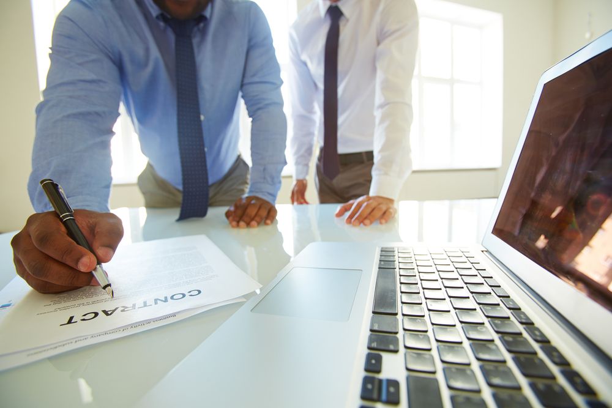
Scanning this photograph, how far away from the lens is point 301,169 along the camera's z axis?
5.05 feet

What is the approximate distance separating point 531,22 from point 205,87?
5449mm

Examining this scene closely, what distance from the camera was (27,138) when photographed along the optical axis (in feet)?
9.87

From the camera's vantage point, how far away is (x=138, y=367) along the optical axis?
220mm

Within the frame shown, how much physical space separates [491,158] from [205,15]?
16.6ft

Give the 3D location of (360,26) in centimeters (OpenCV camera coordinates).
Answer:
(24, -77, 124)

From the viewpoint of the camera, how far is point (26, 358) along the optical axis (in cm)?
23

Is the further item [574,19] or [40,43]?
[574,19]

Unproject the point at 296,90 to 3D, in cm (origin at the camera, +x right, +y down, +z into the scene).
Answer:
(-5, -61, 153)

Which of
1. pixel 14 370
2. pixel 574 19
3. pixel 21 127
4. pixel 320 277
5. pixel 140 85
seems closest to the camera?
pixel 14 370

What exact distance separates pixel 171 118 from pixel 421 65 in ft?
14.4

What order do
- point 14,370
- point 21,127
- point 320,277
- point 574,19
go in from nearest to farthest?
point 14,370, point 320,277, point 21,127, point 574,19

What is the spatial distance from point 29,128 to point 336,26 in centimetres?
351

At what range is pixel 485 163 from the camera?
187 inches

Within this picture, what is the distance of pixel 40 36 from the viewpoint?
9.95 feet

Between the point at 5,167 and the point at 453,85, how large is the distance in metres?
5.91

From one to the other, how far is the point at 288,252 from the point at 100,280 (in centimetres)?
28

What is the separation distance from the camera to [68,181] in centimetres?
59

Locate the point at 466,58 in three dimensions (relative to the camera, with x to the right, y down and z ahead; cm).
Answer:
(260, -235, 461)

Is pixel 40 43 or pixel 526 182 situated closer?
pixel 526 182

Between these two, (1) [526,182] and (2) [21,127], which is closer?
(1) [526,182]

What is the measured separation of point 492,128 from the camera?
459 centimetres

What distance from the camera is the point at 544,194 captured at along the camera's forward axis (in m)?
0.31
